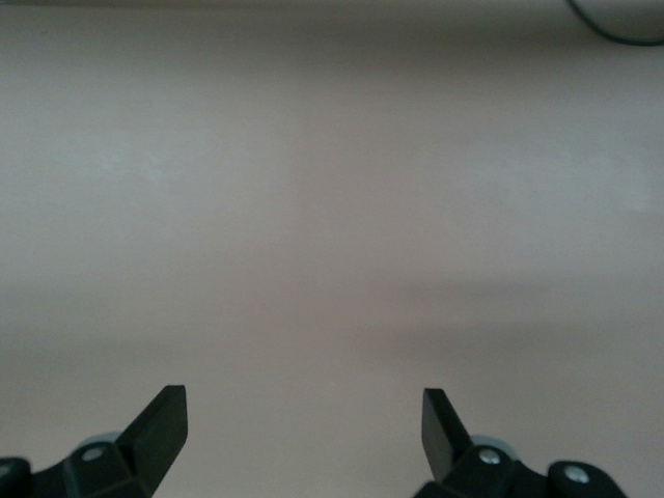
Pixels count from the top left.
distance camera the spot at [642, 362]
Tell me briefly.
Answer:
Estimated at 578 millimeters.
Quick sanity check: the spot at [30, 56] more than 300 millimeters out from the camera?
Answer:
Yes.
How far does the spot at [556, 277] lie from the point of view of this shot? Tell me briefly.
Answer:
Somewhere near 562 millimeters.
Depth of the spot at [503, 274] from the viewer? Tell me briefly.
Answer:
Depth: 560 millimeters.
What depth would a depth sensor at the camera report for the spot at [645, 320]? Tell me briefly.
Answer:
Somewhere near 572 millimeters.
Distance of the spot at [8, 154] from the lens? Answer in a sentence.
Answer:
Its depth is about 523 millimeters.
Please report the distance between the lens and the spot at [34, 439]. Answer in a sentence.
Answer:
Its depth is about 566 millimeters.
